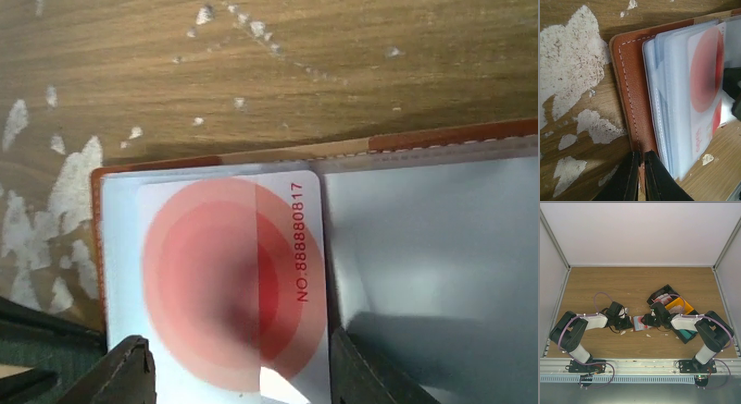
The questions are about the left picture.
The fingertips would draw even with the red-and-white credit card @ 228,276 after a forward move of 1.7 centimeters.
